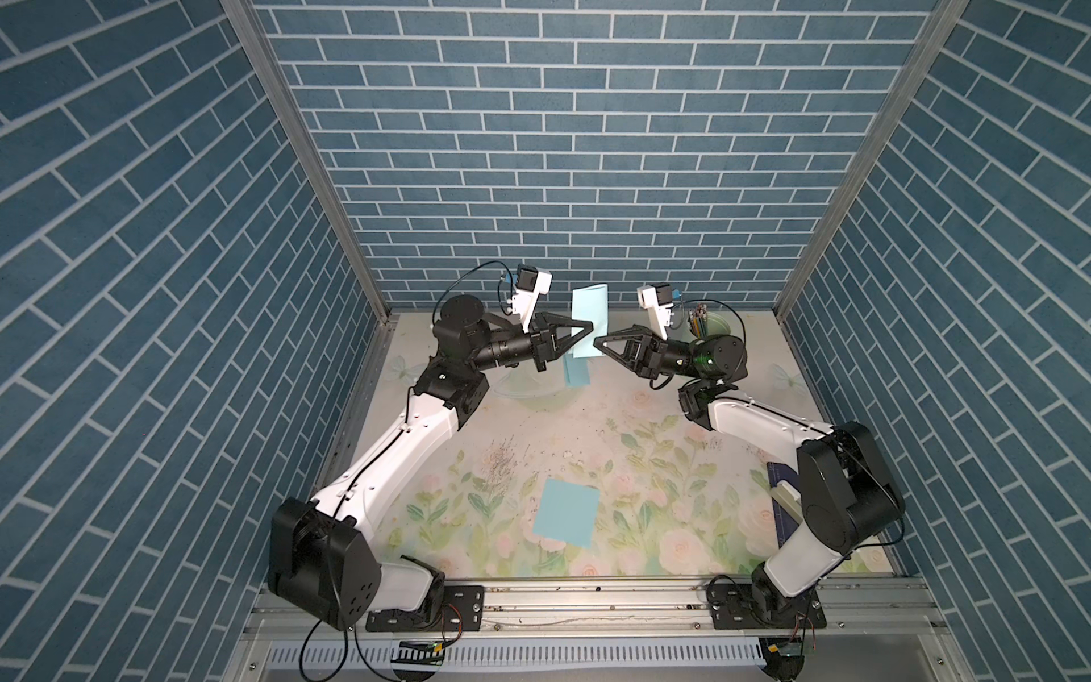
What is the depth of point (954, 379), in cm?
72.0
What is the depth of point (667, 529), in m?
0.848
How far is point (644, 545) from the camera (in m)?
0.825
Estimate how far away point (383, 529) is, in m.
0.844
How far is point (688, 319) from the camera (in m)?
0.996
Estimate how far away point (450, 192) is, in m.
0.979
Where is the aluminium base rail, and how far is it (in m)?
(913, 607), 0.770 m
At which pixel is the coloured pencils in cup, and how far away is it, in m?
(696, 317), 0.981 m
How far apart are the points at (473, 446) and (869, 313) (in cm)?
92.8
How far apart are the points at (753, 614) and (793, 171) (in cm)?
91.1
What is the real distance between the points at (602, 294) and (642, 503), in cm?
48.2
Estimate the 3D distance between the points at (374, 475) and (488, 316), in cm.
23.0
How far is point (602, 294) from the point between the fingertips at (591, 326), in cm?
5.2
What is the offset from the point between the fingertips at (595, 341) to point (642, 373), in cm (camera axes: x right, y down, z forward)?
7.2, 5.0, -2.0
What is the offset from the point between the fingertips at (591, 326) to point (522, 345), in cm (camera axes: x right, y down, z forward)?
-10.2, 2.9, -4.1
